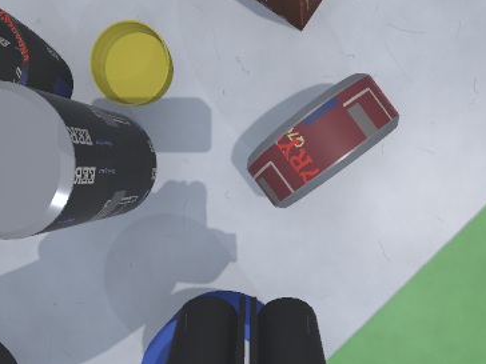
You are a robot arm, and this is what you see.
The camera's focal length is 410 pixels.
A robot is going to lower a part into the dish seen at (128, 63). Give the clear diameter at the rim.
approx. 2.1 inches
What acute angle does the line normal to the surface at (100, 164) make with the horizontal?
approx. 0 deg
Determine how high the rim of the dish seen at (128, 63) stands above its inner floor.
approx. 0.6 inches
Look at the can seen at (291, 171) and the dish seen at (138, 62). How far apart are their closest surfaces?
approx. 3.1 inches
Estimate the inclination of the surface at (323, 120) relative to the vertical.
approx. 83 deg
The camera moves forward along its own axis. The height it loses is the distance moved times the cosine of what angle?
approx. 9 deg
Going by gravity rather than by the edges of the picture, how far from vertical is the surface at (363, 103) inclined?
approx. 52 deg
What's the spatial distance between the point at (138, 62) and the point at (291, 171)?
approx. 6.0 inches
